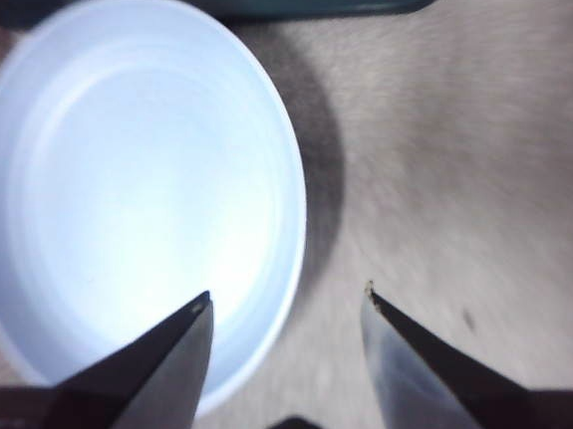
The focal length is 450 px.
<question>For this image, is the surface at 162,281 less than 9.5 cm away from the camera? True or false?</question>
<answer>False.</answer>
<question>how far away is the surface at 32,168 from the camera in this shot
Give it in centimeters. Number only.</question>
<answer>25</answer>
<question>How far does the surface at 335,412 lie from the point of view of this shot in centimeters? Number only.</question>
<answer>21</answer>
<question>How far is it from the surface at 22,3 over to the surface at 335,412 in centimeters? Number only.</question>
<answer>29</answer>
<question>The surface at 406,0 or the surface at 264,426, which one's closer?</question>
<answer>surface at 406,0</answer>
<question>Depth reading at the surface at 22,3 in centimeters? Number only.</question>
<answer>27</answer>
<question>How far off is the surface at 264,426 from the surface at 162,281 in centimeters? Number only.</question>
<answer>9</answer>
